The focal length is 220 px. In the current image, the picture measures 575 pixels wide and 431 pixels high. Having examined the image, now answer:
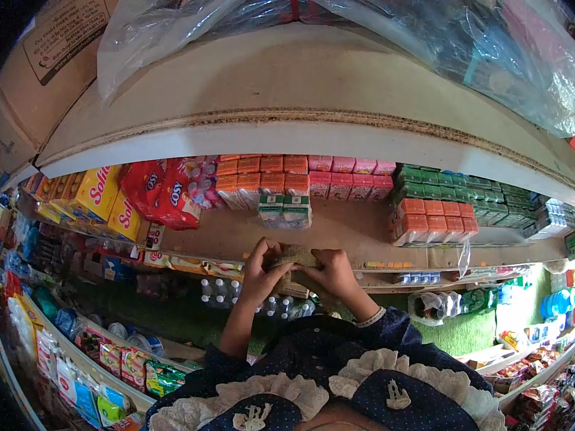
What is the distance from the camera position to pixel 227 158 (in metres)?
0.497

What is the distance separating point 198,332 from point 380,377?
1566 millimetres

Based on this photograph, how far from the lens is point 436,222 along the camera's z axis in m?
0.396

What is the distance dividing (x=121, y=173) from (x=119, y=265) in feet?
3.817

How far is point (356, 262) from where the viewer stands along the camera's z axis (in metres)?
0.505

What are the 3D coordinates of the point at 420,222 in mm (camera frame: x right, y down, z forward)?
(273, 13, 399)

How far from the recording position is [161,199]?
1.607 feet

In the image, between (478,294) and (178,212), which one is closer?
(178,212)

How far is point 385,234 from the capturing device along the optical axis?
51.8cm

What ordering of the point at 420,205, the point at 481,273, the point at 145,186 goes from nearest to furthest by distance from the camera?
the point at 420,205 < the point at 145,186 < the point at 481,273

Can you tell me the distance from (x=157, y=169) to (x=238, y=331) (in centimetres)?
46.9

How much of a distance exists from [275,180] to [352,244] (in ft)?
0.799

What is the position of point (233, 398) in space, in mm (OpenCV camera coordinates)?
(-66, 203, 179)

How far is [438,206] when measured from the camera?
16.10 inches

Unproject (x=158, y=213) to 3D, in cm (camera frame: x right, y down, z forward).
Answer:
(-32.6, -0.6, 49.2)

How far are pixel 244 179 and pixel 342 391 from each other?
1.380 ft

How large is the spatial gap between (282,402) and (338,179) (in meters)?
0.441

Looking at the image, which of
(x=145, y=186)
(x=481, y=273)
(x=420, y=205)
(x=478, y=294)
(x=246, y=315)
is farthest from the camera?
(x=478, y=294)

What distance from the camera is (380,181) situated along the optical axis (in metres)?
0.485

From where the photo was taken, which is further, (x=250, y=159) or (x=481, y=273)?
(x=481, y=273)

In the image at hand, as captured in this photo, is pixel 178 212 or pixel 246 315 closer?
pixel 246 315

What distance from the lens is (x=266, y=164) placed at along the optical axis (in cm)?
48.5

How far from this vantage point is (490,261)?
1.477 ft
